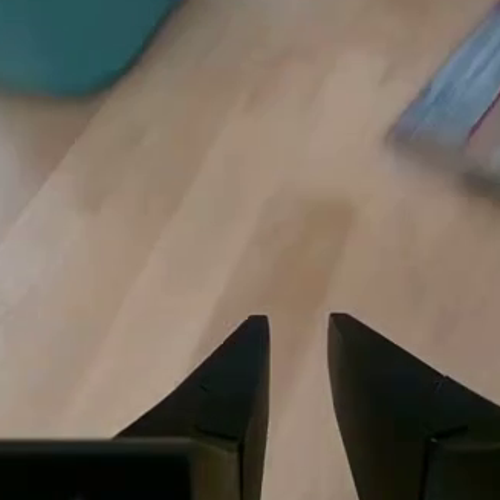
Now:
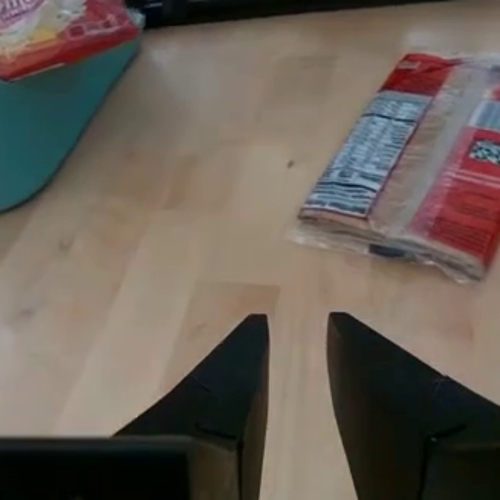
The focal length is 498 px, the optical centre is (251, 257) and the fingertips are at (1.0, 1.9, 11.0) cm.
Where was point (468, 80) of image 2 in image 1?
out of view
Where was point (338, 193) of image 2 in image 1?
[436, 114]
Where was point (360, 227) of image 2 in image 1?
[455, 152]
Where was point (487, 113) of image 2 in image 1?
out of view
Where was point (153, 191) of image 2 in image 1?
[234, 92]
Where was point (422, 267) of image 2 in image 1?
out of view
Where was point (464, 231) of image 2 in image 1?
out of view
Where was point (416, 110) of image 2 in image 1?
out of view
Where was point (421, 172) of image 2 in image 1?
out of view
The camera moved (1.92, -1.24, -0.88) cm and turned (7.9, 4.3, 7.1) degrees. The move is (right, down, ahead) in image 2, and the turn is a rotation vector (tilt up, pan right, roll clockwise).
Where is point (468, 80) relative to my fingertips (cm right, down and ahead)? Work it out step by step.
Match in image 1: out of view, so can't triangulate
Estimated depth ≈ 30.9 cm
Right of the camera ≈ 13.6 cm
Down from the camera ≈ -11.1 cm
Offset = (right, down, depth) - fingertips = (13.6, -11.1, 30.9) - (1.0, 1.9, 11.0) = (12.6, -13.0, 19.9) cm
If I closed now, would that point be between the fingertips? no
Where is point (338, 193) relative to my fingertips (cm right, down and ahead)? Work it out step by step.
Match in image 1: (436, 114)
Lens distortion: small
With the camera's turn undone = (436, 114) rotated by (-7.9, -4.3, -7.1) degrees = (376, 170)
Disparity in x = 376 - 338 = 38 px
Pixels from centre = 376 - 251 = 125 px
Depth = (focal length × move right - pixels from centre × move ahead) / disparity = (498 × 1.92 - 125 × (-0.88)) / 38 = (956.16 - (-110)) / 38 = 1066.16 / 38 = 28.1 cm
Right of the camera = (x - centre x) × depth / focal length = (338 - 251) × 28.1 / 498 = 4.9 cm
Down from the camera = (y - centre y) × depth / focal length = (193 - 257) × 28.1 / 498 = -3.6 cm
Offset = (right, down, depth) - fingertips = (4.9, -3.6, 28.1) - (1.0, 1.9, 11.0) = (3.9, -5.5, 17.1) cm
If I closed now, would that point be between the fingertips? no
